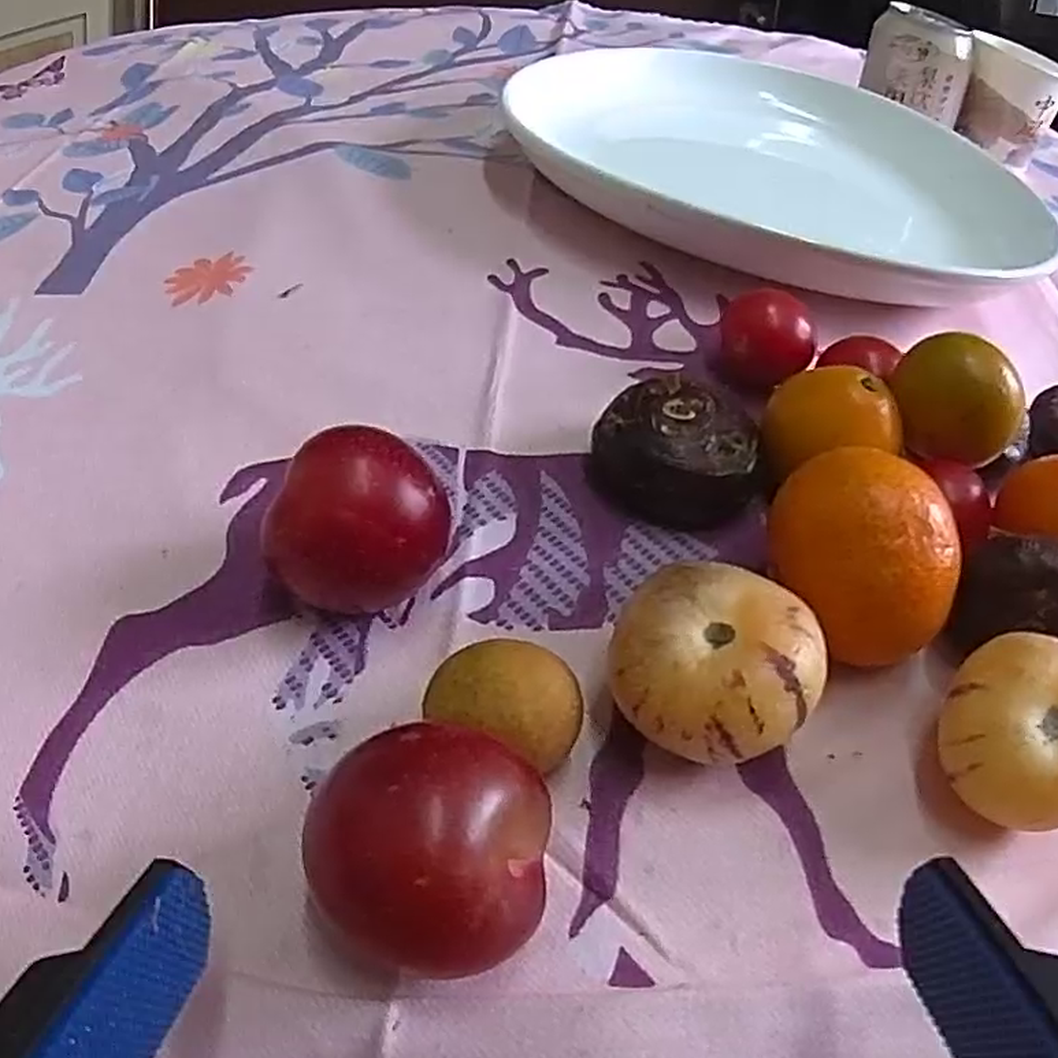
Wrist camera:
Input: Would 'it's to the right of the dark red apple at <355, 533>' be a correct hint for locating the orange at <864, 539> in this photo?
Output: yes
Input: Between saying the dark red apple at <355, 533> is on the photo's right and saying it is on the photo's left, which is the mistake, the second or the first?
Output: the first
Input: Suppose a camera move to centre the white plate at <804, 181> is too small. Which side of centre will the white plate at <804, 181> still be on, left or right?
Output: right
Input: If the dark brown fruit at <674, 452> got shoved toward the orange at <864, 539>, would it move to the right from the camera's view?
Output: yes
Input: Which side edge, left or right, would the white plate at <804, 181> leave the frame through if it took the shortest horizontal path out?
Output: right
